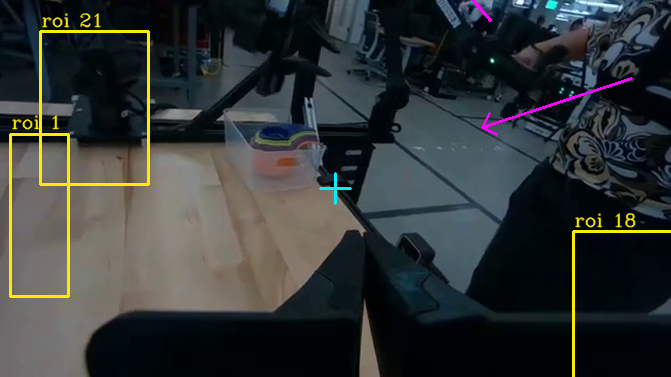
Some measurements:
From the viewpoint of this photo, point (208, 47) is 12.1 feet away.
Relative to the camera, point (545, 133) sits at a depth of 16.0 feet.
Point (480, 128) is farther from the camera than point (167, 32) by 4.6 feet.
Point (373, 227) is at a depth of 1.8 feet.
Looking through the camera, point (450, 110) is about 16.6 feet away.
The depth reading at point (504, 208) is 8.8 feet.
